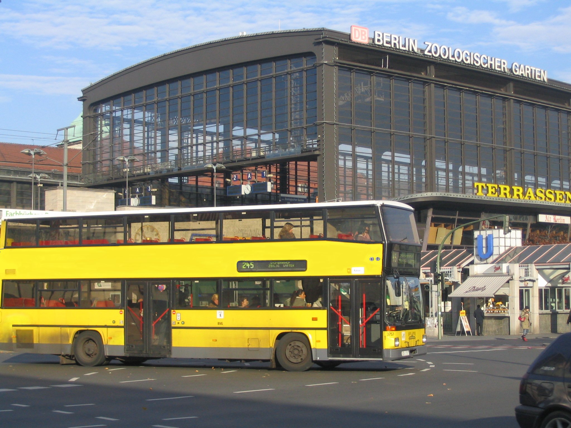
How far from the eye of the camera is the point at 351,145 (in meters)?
53.0

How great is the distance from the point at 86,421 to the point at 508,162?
2196 inches

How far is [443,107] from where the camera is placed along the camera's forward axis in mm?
58281

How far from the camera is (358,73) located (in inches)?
2110

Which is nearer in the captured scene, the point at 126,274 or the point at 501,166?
the point at 126,274

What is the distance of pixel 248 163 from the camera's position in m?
55.2

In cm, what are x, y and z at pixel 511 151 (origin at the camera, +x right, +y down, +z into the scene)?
(1913, -527, 6194)

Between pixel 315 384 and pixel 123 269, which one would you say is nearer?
pixel 315 384

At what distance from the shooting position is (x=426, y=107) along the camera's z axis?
188ft

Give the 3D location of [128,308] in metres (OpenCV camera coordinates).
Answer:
(-4.25, 2.56, 19.78)

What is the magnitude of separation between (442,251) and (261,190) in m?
14.0

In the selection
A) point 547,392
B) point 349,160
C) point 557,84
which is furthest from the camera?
point 557,84

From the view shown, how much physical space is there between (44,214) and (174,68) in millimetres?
43148

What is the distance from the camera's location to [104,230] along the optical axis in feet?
66.0

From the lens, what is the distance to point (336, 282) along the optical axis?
18.1 meters

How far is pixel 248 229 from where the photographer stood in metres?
18.9

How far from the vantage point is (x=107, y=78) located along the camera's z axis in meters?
68.4

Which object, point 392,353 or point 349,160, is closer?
point 392,353

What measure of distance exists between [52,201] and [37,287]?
25.3m

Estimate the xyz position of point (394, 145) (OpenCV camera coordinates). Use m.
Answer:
(8.26, -5.17, 55.31)

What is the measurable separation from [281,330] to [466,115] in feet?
149

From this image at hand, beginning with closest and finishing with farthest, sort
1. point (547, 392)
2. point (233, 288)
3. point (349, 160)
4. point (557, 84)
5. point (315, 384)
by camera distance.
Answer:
point (547, 392) < point (315, 384) < point (233, 288) < point (349, 160) < point (557, 84)

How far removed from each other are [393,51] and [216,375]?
1614 inches
